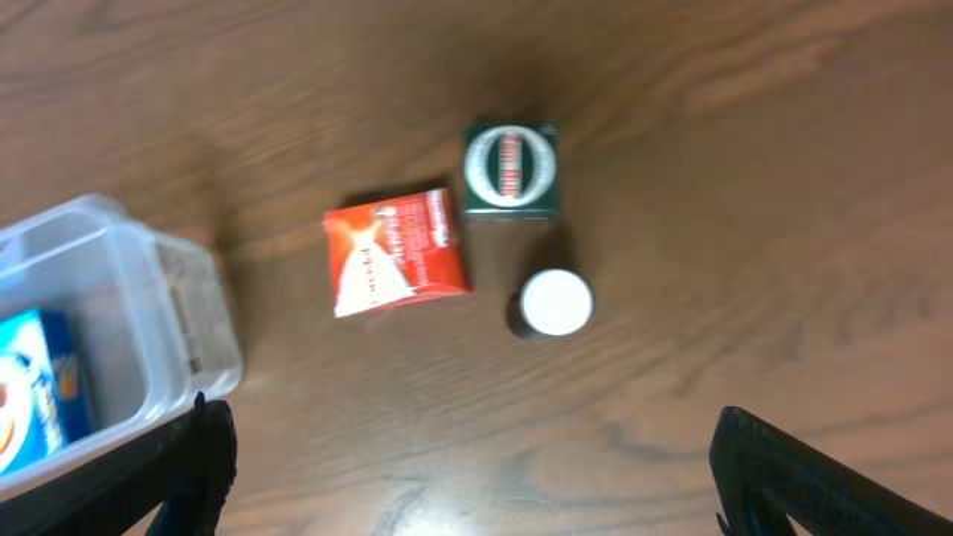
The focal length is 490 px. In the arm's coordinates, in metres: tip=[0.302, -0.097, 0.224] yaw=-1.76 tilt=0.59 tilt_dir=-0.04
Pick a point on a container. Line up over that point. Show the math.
Container: at (91, 267)
Going straight down, the gripper lands at: (508, 372)
Gap right in the image: about -0.297 m
Gap up in the image: about 0.072 m
Image right, in the arm's axes = (cos(yaw), sin(yaw)) = (cos(-1.76), sin(-1.76)) = (-0.188, -0.982)
Image up, in the arm's axes = (-sin(yaw), cos(yaw)) = (0.982, -0.188)
Move = gap right * image right + gap up * image up = -0.297 * (-0.188, -0.982) + 0.072 * (0.982, -0.188) = (0.127, 0.278) m
Target = tip + move = (0.302, -0.097) + (0.127, 0.278) = (0.429, 0.181) m
Length of the move = sqrt(0.127^2 + 0.278^2) = 0.306 m
Lined up before moving (within 0.02 m)? 0.306 >= 0.02, so no
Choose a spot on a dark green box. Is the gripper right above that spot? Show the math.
Dark green box: at (511, 168)
Going straight down, the gripper lands at: (508, 372)
Gap right in the image: about 0.004 m
Gap up in the image: about 0.133 m
Image right, in the arm's axes = (cos(yaw), sin(yaw)) = (cos(-1.76), sin(-1.76)) = (-0.188, -0.982)
Image up, in the arm's axes = (-sin(yaw), cos(yaw)) = (0.982, -0.188)
Move = gap right * image right + gap up * image up = 0.004 * (-0.188, -0.982) + 0.133 * (0.982, -0.188) = (0.130, -0.029) m
Target = tip + move = (0.302, -0.097) + (0.130, -0.029) = (0.432, -0.126) m
Length of the move = sqrt(0.130^2 + (-0.029)^2) = 0.133 m
Lined up (within 0.02 m)? 0.133 >= 0.02, so no
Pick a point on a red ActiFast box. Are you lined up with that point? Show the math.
Red ActiFast box: at (395, 252)
Going straight down, the gripper lands at: (508, 372)
Gap right in the image: about -0.071 m
Gap up in the image: about 0.078 m
Image right, in the arm's axes = (cos(yaw), sin(yaw)) = (cos(-1.76), sin(-1.76)) = (-0.188, -0.982)
Image up, in the arm's axes = (-sin(yaw), cos(yaw)) = (0.982, -0.188)
Move = gap right * image right + gap up * image up = -0.071 * (-0.188, -0.982) + 0.078 * (0.982, -0.188) = (0.090, 0.055) m
Target = tip + move = (0.302, -0.097) + (0.090, 0.055) = (0.392, -0.042) m
Length of the move = sqrt(0.090^2 + 0.055^2) = 0.105 m
Lined up (within 0.02 m)? 0.105 >= 0.02, so no
